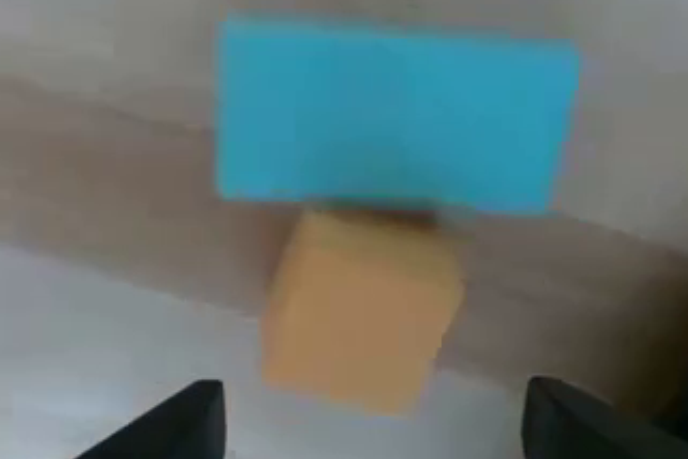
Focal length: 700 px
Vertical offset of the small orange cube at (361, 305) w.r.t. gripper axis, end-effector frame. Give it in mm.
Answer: 10 up
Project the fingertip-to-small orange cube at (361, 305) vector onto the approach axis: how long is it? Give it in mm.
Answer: 19
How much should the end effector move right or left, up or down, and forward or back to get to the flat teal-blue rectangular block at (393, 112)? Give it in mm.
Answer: 4 right, 42 up, 30 forward
